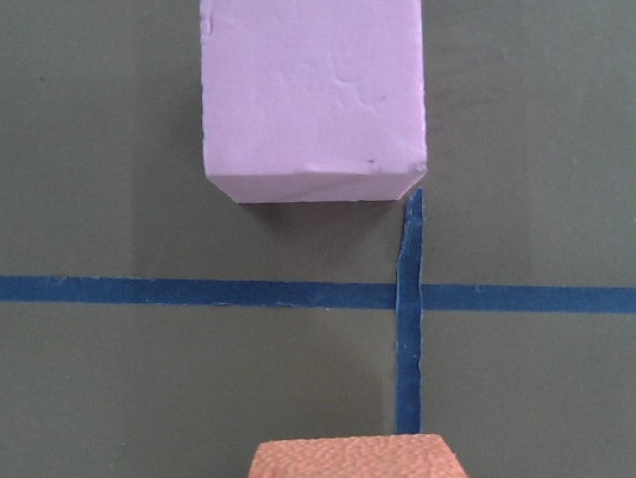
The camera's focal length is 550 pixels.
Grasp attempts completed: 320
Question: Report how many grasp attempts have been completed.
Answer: 320 grasp attempts

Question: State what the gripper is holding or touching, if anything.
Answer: Nothing that can be seen.

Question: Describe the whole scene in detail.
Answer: A pinkish-purple block with slightly worn edges sits on a plain grey-brown surface near the top of the view. Two strips of blue tape cross on the surface below it, one running across the full width and the other running up and down. At the bottom edge, part of a textured orange-pink object is visible.

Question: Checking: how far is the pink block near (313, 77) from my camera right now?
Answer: Relative to the camera, the pink block near (313, 77) sits at a depth of 156 millimeters.

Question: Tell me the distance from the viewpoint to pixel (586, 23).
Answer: Pixel (586, 23) has a depth from the camera of 219 millimeters.

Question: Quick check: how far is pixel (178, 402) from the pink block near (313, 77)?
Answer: The 3D distance between pixel (178, 402) and the pink block near (313, 77) comes to 130 millimeters.

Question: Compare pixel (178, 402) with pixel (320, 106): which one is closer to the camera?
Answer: Looking at pixel (178, 402) and pixel (320, 106), the camera sits closer to pixel (320, 106).

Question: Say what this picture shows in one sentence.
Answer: The picture shows a pinkish-purple block on a grey-brown surface marked with crossing strips of blue tape, with part of an orange-pink object at the bottom edge.

